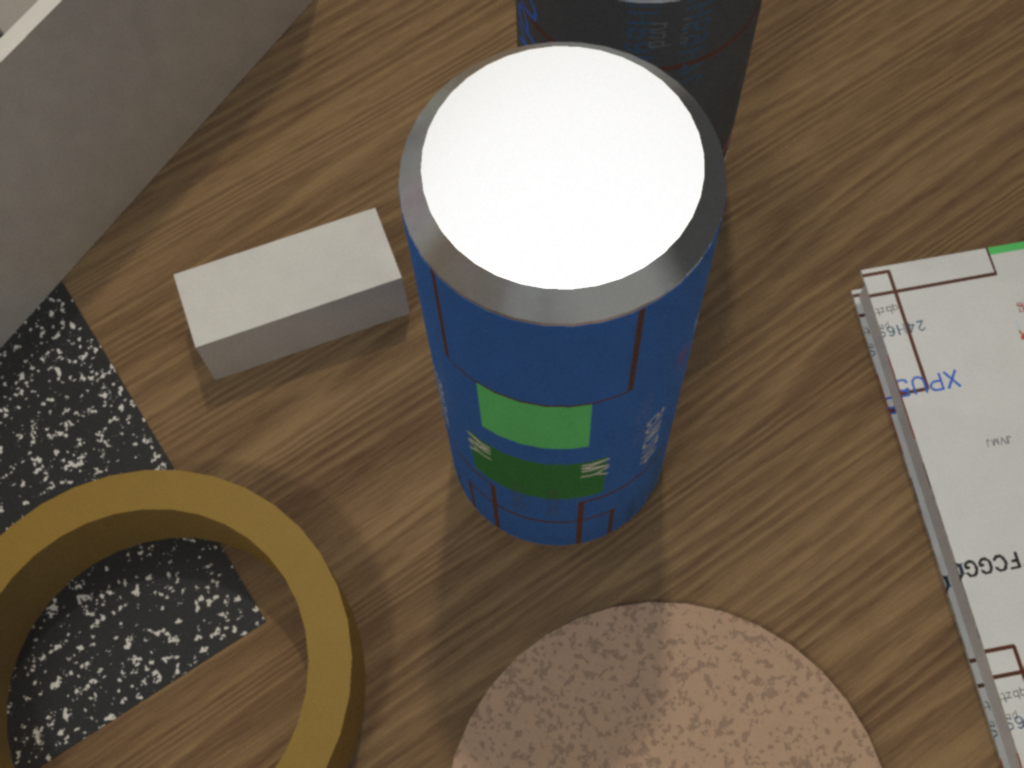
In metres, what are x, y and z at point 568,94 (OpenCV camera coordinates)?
(0.009, -0.047, 0.211)

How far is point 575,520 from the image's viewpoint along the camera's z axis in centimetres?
29.6

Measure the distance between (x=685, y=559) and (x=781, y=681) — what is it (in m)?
0.037

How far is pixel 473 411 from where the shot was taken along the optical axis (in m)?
0.250

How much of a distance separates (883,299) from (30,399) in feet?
0.728

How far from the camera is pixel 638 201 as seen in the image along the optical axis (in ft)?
0.665

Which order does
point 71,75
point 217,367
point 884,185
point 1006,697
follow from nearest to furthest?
point 1006,697 < point 71,75 < point 217,367 < point 884,185

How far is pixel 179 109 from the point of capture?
0.357 metres

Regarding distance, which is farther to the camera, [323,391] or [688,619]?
[323,391]

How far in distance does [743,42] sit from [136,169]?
168 mm

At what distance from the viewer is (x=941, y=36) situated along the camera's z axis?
0.375 meters

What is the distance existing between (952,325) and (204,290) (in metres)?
0.189

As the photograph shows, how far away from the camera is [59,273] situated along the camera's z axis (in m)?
0.349

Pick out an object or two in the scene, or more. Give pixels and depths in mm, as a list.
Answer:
- block [292,294]: 325 mm

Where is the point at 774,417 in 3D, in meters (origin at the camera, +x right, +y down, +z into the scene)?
(0.067, 0.009, 0.331)

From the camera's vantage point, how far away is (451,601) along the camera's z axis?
1.033 feet

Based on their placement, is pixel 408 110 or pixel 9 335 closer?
pixel 9 335

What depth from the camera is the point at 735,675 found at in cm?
30.2
